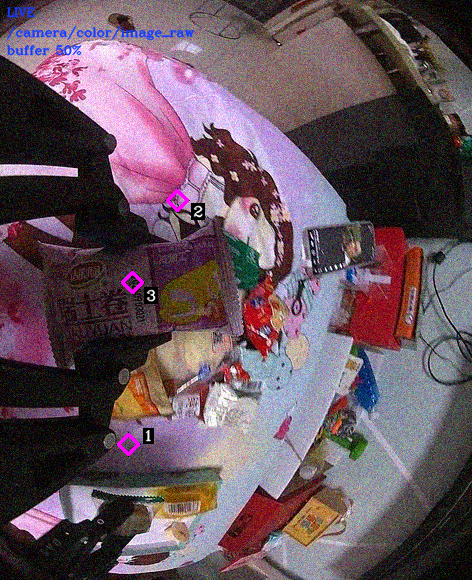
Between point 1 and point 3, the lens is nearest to point 3.
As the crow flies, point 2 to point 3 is 15.3 centimeters.
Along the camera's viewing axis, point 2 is 21.2 centimeters out.
